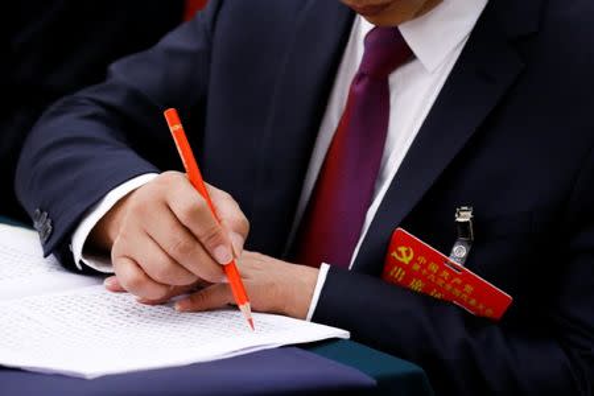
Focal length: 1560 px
(1) Need depth of the necktie knot at pixel x=383, y=52 from the camera. Use metres. No need to be exact.
Solution: 1.3 m
(2) How far would I have to move to get from the red badge at pixel x=441, y=277 to the necktie knot at pixel x=383, y=52 in a straight line (metres)? No need to be exact.
Solution: 0.2 m
(3) What's the camera's distance to the metal badge clip at pixel x=462, y=234 (metres)? No need to be exact.
Solution: 1.2 m
(4) Camera-to-red badge at pixel x=441, y=277 range (metres)? No need to be exact.
Solution: 1.2 m
(5) I'd like the distance from the camera to the orange pencil at pixel x=203, y=193. Use metres. No need to be exact.
Solution: 1.1 m
